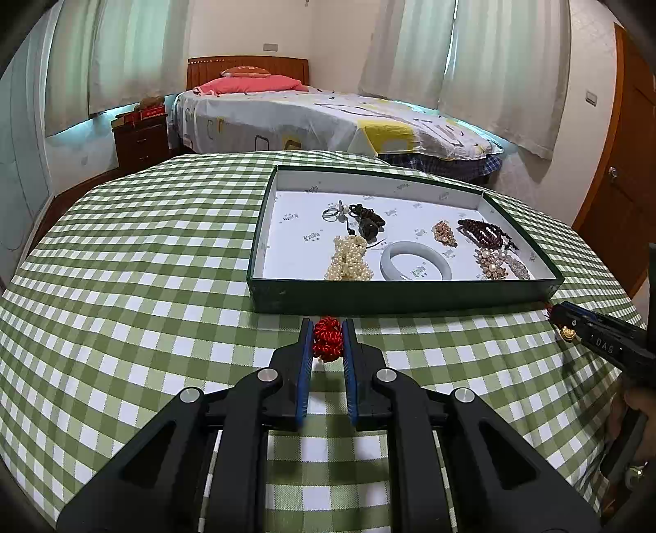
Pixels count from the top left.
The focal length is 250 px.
How much farther from the viewer is the surface at (190,78) than the surface at (282,171)? [centimetres] Leave out the unit.

120.2

distance from camera to the surface at (161,95)? [centimetres] Leave out the unit.

134.4

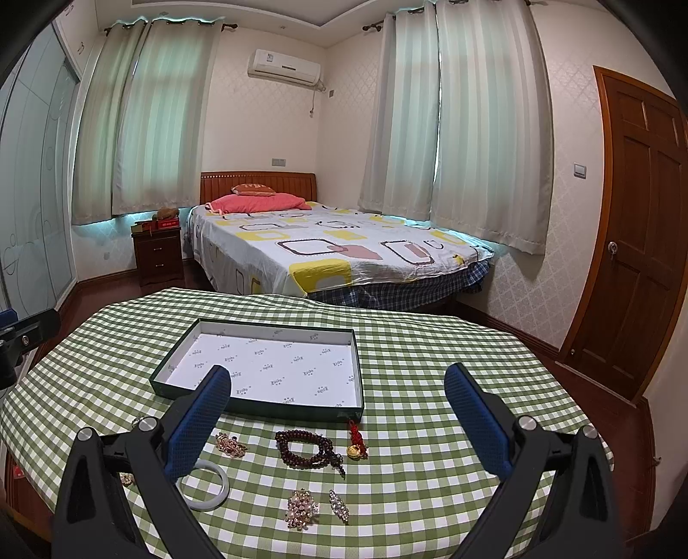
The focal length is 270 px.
distance from camera to the surface at (329,369)? [centimetres] Leave out the unit.

45.2

